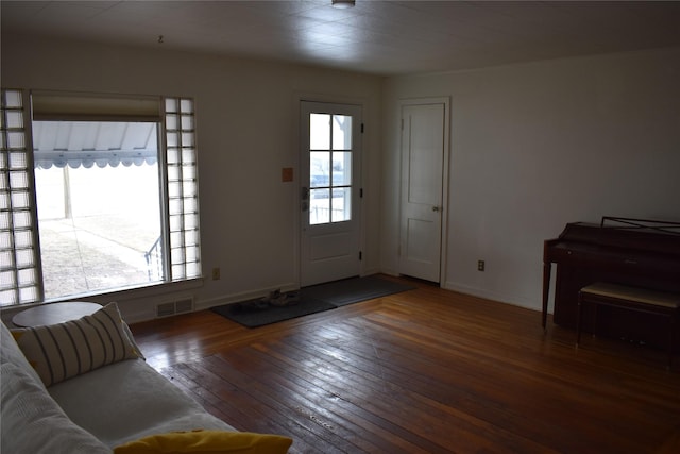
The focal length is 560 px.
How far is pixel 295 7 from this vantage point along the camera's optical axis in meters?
3.14

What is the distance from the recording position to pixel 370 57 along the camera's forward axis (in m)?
4.90

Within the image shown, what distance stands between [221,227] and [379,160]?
216 centimetres

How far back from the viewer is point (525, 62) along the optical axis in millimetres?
5016

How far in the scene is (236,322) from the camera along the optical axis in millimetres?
4711

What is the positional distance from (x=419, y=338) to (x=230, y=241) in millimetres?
1979

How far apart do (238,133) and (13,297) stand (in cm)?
226

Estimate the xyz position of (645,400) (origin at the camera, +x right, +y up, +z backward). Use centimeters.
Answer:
(183, -104, -335)

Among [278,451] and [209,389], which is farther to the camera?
[209,389]

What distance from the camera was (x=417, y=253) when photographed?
6.17 m

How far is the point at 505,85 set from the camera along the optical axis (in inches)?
206

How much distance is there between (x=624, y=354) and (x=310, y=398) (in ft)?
7.73

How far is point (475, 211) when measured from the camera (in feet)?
18.3

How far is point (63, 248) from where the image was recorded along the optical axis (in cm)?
664

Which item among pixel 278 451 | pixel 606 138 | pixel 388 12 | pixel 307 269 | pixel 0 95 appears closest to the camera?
pixel 278 451

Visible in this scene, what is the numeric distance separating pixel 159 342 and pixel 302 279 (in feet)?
6.24

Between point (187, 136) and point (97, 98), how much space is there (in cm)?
79

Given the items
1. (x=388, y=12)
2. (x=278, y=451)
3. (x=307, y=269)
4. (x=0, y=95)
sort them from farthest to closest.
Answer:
1. (x=307, y=269)
2. (x=0, y=95)
3. (x=388, y=12)
4. (x=278, y=451)

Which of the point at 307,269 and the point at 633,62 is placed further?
the point at 307,269

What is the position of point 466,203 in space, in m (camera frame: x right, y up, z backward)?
(1.28, 0.24, -5.65)

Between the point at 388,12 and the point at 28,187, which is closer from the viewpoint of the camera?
the point at 388,12

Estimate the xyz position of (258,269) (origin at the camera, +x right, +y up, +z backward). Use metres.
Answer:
(-0.80, -0.42, -5.46)

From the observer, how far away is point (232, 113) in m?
5.06
